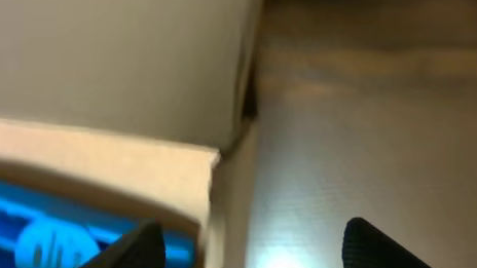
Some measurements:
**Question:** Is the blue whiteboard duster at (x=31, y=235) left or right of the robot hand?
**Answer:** left

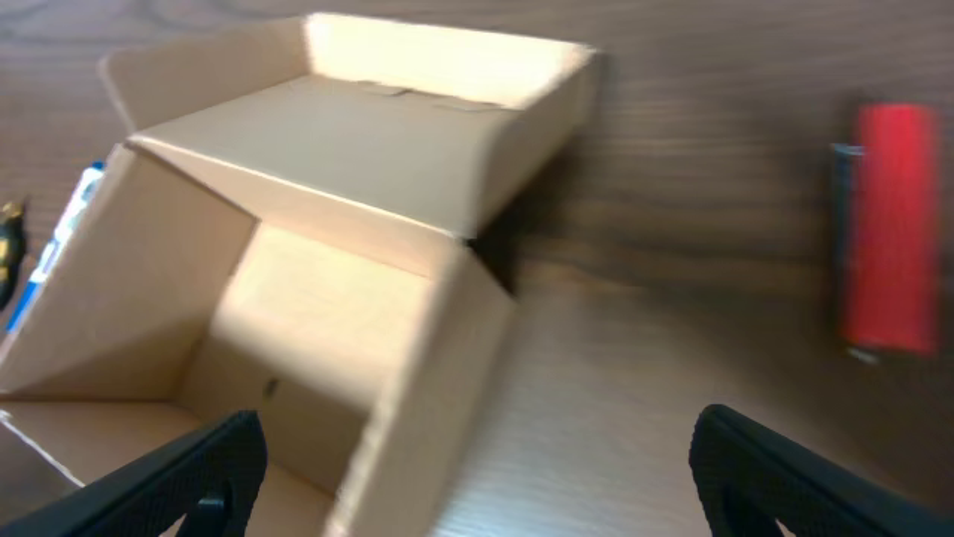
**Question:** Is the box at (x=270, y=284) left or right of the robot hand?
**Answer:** left

